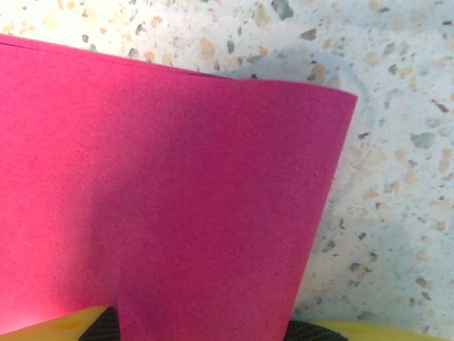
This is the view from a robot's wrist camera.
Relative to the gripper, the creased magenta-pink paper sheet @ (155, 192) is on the left.
